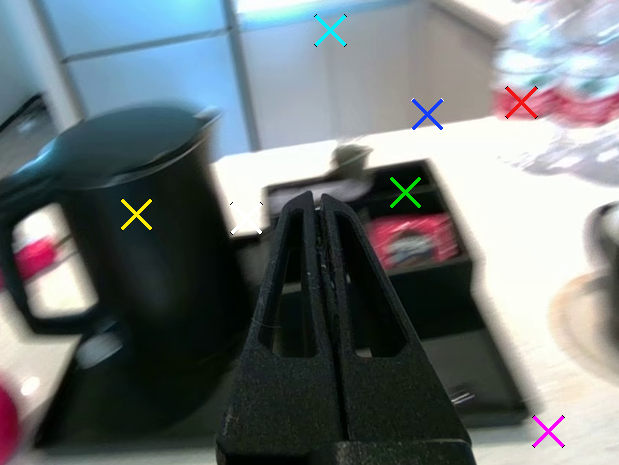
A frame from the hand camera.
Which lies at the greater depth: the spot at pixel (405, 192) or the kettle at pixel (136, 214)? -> The spot at pixel (405, 192) is farther.
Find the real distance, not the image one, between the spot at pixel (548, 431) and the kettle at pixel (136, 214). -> The distance is about 30.7 cm.
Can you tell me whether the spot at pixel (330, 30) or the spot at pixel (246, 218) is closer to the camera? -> Closer: the spot at pixel (246, 218)
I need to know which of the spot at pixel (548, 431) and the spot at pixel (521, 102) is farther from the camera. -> The spot at pixel (521, 102) is farther.
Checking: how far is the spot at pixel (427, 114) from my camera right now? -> Close to 185.9 cm.
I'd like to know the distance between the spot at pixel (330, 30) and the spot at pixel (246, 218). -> About 143.9 cm.
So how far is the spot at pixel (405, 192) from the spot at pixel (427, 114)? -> They're about 150.8 cm apart.
